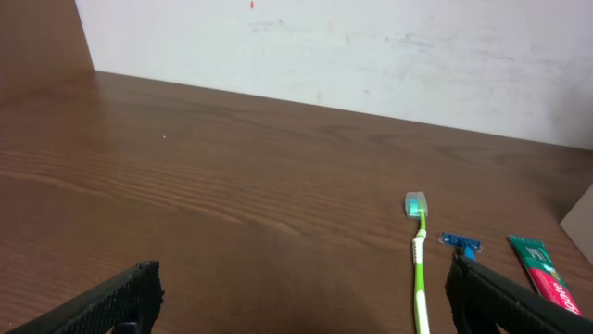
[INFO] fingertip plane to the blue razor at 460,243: 183 mm
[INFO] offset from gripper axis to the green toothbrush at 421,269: right: 117 mm, then down: 141 mm
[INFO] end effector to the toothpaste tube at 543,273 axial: 142 mm
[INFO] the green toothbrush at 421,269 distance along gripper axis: 144 mm
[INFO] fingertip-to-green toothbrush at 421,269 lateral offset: right: 117 mm
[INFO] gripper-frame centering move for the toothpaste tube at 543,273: right: 235 mm, then down: 144 mm
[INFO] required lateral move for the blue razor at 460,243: right
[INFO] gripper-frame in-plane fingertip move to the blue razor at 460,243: right: 175 mm, then down: 143 mm
